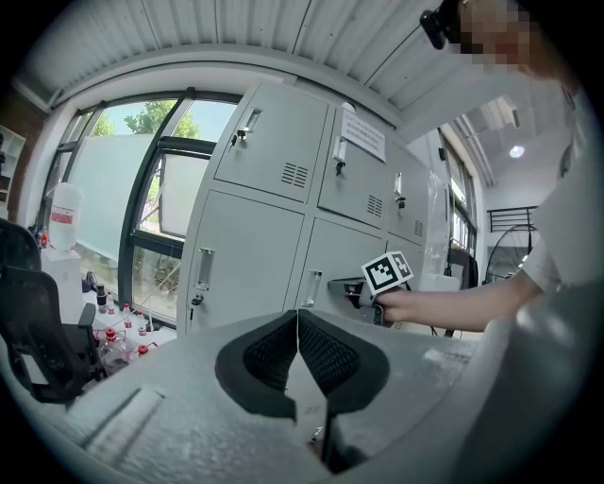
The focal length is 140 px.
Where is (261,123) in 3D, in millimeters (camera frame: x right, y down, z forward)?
(-116, -356, 354)

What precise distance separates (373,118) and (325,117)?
1185mm

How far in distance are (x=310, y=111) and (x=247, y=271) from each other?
561 millimetres

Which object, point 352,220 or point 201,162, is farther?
point 201,162

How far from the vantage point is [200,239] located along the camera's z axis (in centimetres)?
31.7

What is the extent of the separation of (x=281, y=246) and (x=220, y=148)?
12.71 inches

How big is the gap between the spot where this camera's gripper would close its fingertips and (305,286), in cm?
29.2

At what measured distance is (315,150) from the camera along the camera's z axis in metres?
0.400

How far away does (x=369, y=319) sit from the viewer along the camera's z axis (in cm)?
29.9

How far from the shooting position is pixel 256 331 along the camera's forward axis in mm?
73

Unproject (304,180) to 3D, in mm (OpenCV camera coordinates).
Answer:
(12, -173, 391)

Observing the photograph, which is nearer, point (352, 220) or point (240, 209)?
point (240, 209)

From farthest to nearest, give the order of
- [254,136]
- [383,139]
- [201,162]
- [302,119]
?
[201,162]
[383,139]
[302,119]
[254,136]

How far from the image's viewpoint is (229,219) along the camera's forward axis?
33.7cm

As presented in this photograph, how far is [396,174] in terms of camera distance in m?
0.498

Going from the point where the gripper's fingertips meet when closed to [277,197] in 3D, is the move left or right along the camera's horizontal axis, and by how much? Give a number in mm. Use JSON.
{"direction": "left", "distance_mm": 68}

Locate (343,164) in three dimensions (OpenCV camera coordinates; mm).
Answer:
(130, -226, 384)

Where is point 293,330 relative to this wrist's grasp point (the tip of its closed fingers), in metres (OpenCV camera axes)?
(-0.013, 0.014, -0.014)

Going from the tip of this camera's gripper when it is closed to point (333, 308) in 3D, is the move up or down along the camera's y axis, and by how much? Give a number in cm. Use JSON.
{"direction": "down", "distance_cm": 16.1}

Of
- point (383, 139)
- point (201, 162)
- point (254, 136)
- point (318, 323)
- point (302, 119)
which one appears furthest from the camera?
point (201, 162)

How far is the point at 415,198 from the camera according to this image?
1.751 feet

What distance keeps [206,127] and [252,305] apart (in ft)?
5.068

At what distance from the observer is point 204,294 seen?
31.7cm

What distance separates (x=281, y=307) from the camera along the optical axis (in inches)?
14.70

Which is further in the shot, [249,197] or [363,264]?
[363,264]

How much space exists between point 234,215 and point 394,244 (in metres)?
0.549

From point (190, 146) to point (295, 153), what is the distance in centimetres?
111.1
